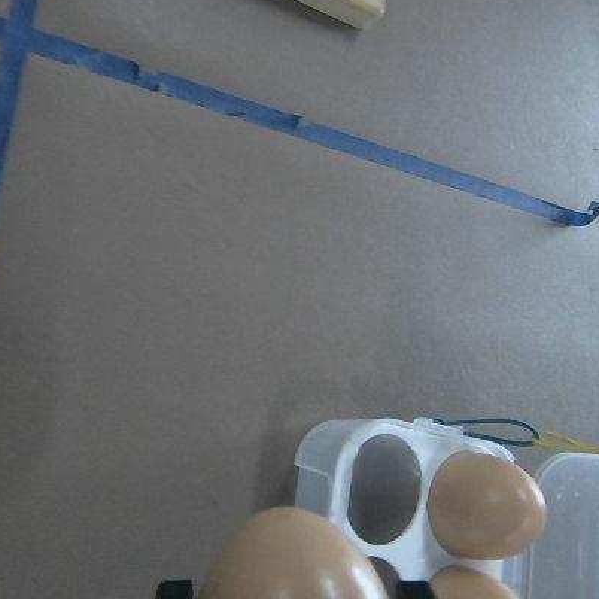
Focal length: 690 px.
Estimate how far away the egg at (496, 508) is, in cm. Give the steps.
True span ≈ 4.6 cm
Edges: (430, 498), (546, 517)
Apparent span = √((546 - 430)² + (517 - 498)²) = 118 px
Depth = focal length × true span / apparent span = 690 × 4.6 / 118 = 26.9 cm
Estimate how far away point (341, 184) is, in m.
0.334
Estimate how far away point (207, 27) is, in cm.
30.8
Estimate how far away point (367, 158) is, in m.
0.346
